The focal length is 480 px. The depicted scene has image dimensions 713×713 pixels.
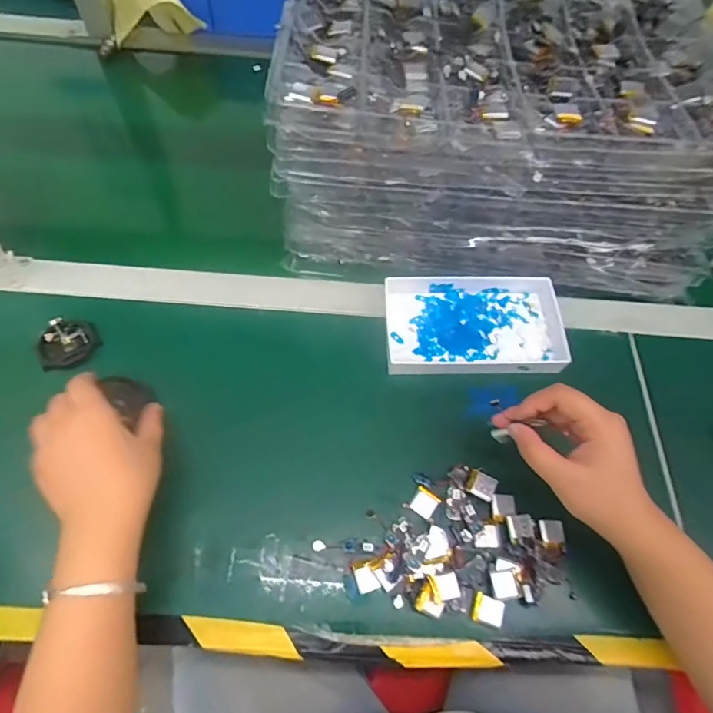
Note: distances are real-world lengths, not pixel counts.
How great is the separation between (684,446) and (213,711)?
0.54 meters

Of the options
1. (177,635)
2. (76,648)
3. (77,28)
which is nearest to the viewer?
(76,648)

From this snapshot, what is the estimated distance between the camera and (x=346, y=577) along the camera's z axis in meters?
0.38

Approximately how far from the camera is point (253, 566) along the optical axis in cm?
38.6

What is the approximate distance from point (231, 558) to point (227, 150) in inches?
28.79

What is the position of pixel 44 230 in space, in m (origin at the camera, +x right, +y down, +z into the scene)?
(-0.552, -0.222, 0.850)

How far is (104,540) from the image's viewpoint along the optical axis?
33.0 centimetres

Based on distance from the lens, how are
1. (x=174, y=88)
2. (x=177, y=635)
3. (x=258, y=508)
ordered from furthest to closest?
(x=174, y=88), (x=258, y=508), (x=177, y=635)

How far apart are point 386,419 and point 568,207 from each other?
271 millimetres

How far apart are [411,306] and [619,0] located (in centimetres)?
39.0

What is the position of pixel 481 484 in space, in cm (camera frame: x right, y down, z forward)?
(10.8, 11.1, 41.5)

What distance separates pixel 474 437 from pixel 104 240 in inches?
31.25

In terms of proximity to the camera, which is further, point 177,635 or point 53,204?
point 53,204

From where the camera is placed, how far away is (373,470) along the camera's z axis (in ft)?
1.61

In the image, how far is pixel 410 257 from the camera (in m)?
0.52

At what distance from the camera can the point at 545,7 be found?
522mm

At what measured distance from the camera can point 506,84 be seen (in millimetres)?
447

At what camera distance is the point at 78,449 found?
0.36m

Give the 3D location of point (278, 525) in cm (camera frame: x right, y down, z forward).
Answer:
(-8.2, 17.7, 50.4)

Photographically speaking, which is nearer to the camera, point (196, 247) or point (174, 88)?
point (174, 88)

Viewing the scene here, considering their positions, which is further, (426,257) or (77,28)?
(77,28)

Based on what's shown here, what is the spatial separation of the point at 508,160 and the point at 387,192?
10.9cm

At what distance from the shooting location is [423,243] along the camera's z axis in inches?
19.72
